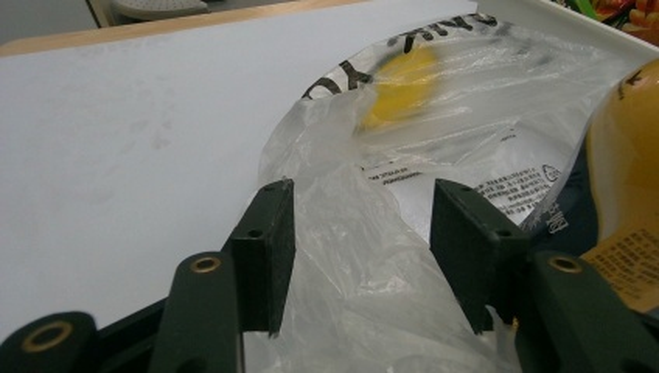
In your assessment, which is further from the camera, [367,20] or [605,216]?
[367,20]

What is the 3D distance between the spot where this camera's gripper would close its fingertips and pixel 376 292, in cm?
7.8

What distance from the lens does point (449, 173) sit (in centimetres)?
23.9

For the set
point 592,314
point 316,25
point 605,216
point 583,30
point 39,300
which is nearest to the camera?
point 592,314

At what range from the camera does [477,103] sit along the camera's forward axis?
0.281 m

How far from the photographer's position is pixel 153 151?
0.785 ft

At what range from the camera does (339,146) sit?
245 millimetres

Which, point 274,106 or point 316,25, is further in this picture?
point 316,25

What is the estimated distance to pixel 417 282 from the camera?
0.179m

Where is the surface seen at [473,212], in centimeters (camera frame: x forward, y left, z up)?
(8.4, -3.6, -0.6)

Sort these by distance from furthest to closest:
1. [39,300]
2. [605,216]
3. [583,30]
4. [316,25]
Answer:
[316,25] > [583,30] > [39,300] > [605,216]

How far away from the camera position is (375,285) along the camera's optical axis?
177 mm

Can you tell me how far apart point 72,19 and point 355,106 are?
4.262ft

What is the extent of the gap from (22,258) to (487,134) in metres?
0.314

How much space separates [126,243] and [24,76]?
0.224 m

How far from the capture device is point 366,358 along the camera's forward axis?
15.1cm

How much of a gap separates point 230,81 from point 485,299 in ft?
0.944

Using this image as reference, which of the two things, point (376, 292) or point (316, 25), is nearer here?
point (376, 292)

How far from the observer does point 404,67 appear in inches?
9.90

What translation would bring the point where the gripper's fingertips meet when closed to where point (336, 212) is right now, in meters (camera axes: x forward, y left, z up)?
(0.094, 0.006, -0.008)

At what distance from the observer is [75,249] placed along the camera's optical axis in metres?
0.185

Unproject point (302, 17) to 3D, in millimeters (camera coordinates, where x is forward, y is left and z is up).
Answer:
(407, 34, 205)

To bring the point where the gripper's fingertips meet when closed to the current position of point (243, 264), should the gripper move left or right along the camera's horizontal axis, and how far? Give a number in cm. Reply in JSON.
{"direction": "left", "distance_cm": 2.8}

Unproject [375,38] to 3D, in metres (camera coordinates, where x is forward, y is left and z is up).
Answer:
(0.378, -0.051, 0.167)

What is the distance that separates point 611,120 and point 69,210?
26.1 centimetres

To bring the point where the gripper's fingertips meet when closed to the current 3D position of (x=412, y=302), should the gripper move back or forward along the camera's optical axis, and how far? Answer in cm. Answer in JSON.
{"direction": "forward", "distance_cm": 5.8}

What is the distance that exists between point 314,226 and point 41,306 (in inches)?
5.56
